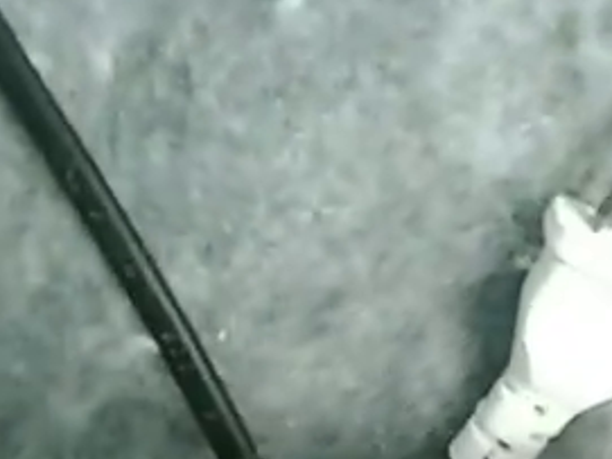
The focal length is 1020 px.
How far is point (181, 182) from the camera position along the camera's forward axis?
0.434 feet

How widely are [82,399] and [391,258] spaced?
1.95 inches

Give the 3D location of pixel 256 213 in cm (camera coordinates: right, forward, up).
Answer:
(-0.6, 13.2, 0.2)

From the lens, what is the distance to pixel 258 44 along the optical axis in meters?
0.125

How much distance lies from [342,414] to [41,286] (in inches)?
1.76

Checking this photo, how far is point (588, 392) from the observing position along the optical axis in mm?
123

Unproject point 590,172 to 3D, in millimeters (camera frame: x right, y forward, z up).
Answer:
(34, 122, 7)

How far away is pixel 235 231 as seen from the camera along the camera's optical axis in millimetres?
133

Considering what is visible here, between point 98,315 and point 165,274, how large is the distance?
1.2cm

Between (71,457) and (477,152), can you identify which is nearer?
(477,152)

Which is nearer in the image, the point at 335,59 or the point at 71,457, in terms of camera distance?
the point at 335,59

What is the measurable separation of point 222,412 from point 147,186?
33mm

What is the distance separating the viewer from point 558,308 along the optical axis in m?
0.121

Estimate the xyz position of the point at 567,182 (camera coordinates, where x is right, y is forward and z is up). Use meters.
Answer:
(0.032, 0.123, 0.006)

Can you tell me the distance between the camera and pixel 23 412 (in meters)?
0.148

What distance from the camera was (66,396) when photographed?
5.72 inches

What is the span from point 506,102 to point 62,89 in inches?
2.20

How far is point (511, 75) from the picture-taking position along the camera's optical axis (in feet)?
0.396

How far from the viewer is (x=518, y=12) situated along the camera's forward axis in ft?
0.388

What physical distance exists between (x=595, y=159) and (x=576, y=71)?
0.035 ft
